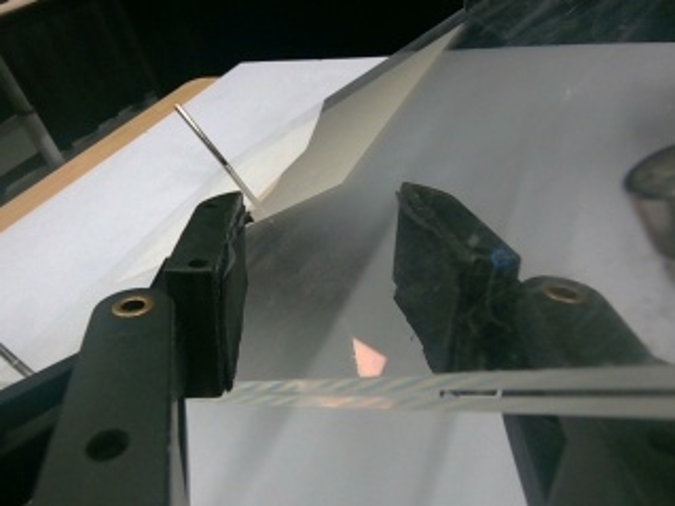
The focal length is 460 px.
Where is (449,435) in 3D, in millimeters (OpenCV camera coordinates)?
(45, 75, 193)

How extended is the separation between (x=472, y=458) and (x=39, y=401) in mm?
164

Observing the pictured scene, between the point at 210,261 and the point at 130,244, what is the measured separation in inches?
11.36

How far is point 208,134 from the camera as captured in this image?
474 mm

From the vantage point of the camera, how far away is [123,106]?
86.46 inches

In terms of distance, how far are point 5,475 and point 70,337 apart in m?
0.243

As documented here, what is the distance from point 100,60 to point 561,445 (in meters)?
2.424

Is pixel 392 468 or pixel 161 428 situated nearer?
pixel 161 428

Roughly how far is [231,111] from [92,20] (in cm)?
187.6

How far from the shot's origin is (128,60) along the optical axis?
84.65 inches

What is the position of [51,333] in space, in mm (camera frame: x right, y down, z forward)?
(-180, 51, 273)

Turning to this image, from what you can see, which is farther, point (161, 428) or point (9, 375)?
point (9, 375)

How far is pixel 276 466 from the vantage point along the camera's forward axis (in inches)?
7.54

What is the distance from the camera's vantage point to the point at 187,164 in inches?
16.75

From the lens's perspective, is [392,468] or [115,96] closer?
[392,468]

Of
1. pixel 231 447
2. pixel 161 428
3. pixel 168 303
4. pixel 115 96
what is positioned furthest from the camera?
pixel 115 96

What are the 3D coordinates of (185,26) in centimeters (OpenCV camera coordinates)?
(-41.7, -61.8, 121.4)

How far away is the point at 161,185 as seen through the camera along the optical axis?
1.318 feet

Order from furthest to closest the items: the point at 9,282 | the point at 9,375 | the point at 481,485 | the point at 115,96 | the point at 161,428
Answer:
the point at 115,96 → the point at 9,282 → the point at 9,375 → the point at 481,485 → the point at 161,428

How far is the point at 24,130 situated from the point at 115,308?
1.936m

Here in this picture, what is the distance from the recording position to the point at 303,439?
0.199 meters

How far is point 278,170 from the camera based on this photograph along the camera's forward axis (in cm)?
38.7

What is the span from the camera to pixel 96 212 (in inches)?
15.09
